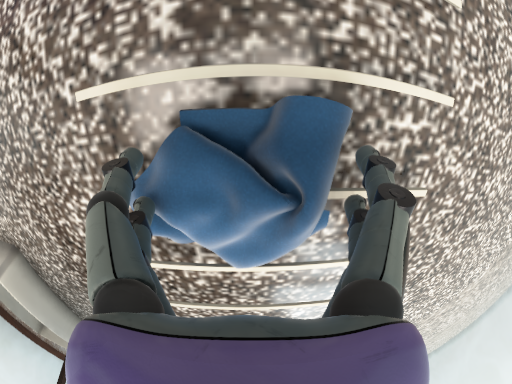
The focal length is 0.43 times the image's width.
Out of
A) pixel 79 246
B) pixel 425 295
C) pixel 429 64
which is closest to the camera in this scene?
pixel 429 64

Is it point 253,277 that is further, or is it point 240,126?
point 253,277

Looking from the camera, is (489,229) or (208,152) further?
(489,229)

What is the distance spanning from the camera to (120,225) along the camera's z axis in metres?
0.06

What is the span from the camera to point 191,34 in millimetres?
120

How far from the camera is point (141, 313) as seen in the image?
37mm

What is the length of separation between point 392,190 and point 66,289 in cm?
56.3

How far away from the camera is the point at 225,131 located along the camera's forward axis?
0.16 m

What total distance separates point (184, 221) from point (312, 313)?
0.29m

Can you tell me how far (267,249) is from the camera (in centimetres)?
16.6

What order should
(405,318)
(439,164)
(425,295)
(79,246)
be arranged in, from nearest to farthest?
(439,164), (79,246), (425,295), (405,318)

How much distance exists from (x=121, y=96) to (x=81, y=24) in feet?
0.26

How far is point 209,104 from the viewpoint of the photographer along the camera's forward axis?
0.15 meters

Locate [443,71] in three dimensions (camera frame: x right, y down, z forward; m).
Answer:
(0.168, -0.108, 0.126)

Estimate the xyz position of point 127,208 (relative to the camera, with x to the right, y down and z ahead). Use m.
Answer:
(-0.053, 0.007, 0.080)

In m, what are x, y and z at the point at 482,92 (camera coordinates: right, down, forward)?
(0.243, -0.107, 0.128)

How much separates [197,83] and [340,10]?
0.12m

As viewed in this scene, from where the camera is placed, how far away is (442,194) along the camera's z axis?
7.83 inches

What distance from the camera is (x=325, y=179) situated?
13.4 cm

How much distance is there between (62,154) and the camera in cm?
16.2

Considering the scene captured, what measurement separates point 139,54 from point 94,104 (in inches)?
2.35

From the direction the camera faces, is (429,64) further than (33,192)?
No

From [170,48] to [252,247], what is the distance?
0.16 metres
